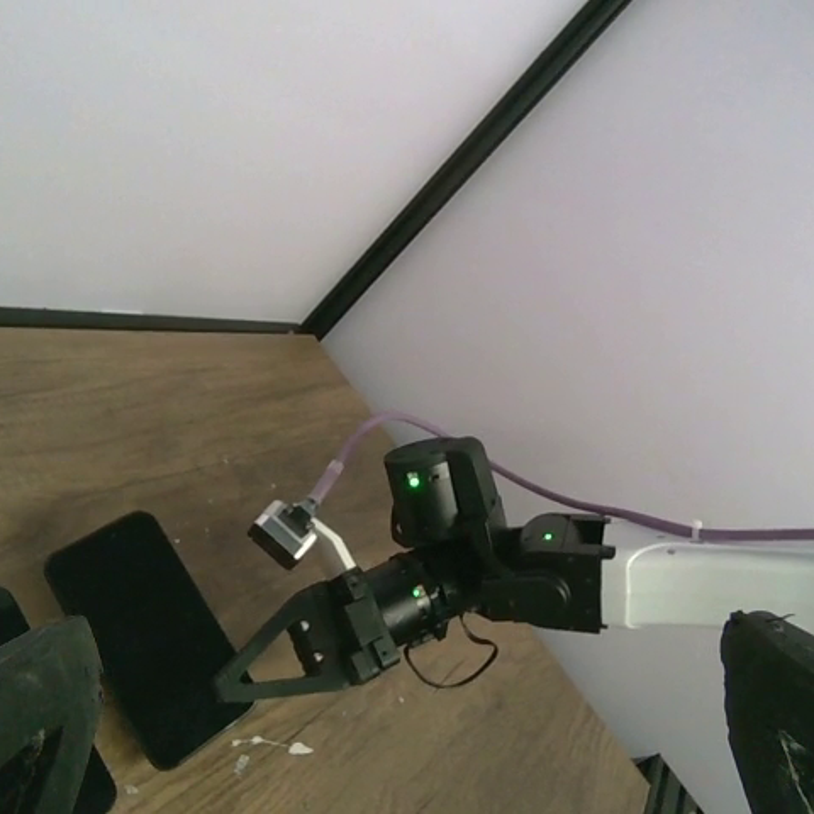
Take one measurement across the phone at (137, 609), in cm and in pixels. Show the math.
Real span ≈ 15.3 cm
Endpoints: (94, 533), (210, 738)
Apparent span = √((210 − 94)² + (738 − 533)²) = 236 px
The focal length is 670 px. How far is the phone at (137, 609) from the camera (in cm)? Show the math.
Distance from the camera = focal length × real span / apparent span = 670 × 15.3 / 236 = 43.4 cm
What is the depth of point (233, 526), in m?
0.58
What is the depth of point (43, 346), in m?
0.56
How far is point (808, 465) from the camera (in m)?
0.72
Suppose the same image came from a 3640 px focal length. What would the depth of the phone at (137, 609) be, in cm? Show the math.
Distance from the camera = focal length × real span / apparent span = 3640 × 15.3 / 236 = 236.0 cm
